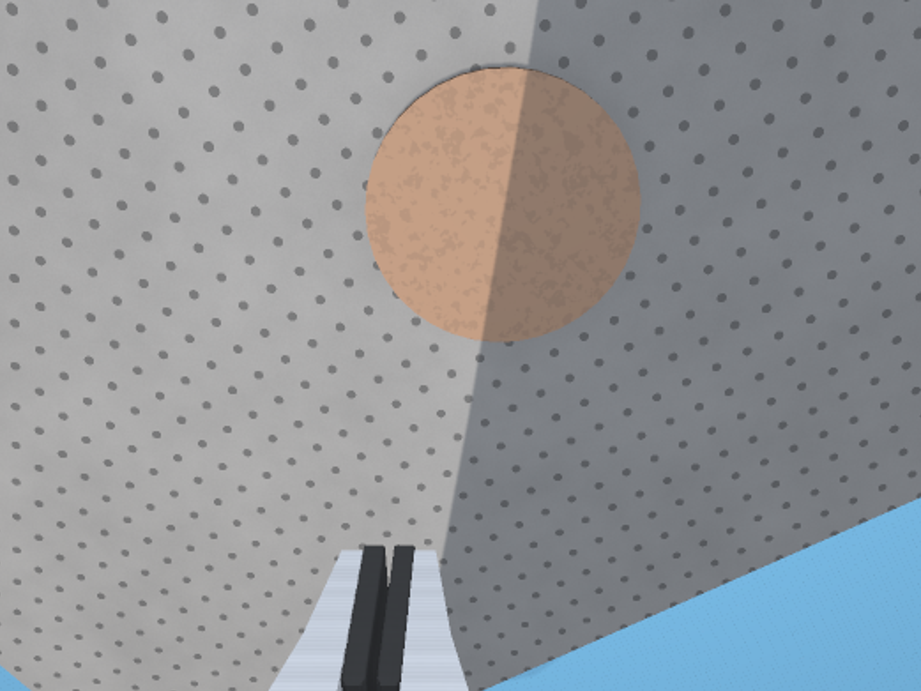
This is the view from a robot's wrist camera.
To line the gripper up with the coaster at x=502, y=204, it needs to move 2 centimetres right.
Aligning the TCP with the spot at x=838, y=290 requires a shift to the right.
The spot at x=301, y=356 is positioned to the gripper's left.
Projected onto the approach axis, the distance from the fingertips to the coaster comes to 24 centimetres.
